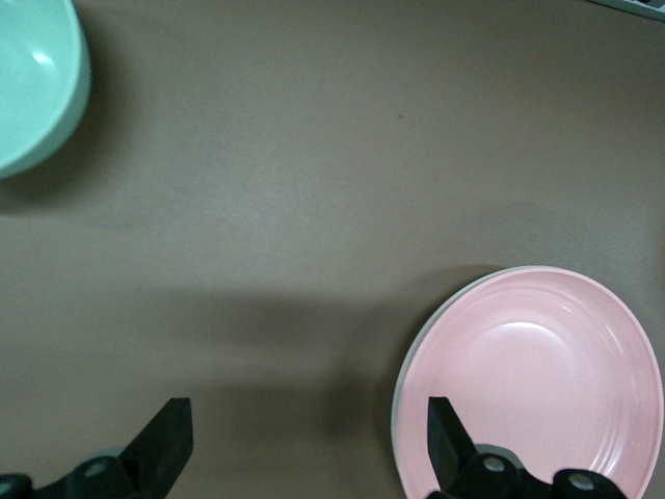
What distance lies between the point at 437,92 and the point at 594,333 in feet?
0.678

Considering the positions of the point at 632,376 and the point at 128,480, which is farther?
the point at 632,376

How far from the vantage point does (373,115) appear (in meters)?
0.274

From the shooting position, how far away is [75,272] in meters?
0.242

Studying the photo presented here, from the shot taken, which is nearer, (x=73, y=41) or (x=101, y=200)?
(x=73, y=41)

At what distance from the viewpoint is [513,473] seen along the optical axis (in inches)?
3.97

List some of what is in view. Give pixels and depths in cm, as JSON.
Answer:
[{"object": "pink plate", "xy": [530, 390], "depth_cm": 28.8}]

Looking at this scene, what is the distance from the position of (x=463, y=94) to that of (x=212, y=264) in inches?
8.26

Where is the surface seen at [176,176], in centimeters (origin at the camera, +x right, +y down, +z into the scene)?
(-10.0, -4.9, 25.2)

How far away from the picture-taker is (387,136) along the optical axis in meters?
0.275

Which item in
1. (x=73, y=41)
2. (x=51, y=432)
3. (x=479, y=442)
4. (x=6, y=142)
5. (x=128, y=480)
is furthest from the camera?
(x=479, y=442)

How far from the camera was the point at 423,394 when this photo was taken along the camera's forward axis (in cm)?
26.5

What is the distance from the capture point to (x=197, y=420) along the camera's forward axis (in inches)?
10.05

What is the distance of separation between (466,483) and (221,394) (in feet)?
0.640

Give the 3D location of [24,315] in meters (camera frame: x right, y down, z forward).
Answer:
(-0.186, 0.037, 0.238)

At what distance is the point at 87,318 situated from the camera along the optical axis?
0.800 ft

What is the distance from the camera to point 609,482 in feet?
0.314

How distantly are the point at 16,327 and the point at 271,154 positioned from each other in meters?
0.186
